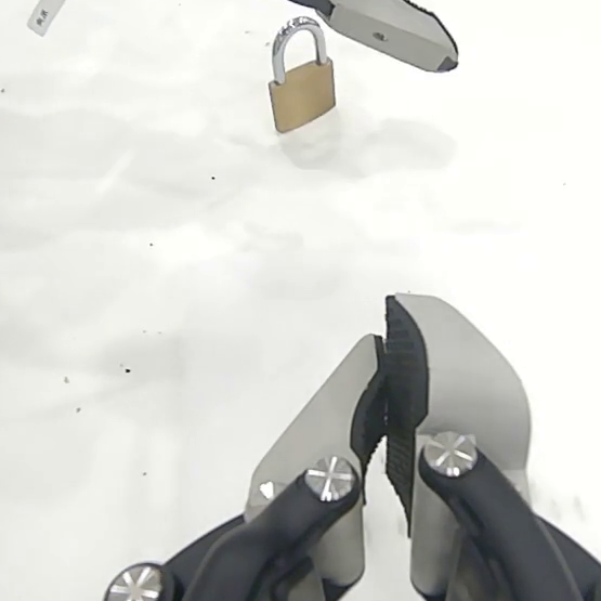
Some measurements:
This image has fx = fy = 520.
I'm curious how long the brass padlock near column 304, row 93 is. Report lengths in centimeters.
6 cm.
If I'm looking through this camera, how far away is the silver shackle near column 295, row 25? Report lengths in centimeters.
29 cm.
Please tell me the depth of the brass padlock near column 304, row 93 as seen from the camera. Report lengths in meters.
0.33 m.
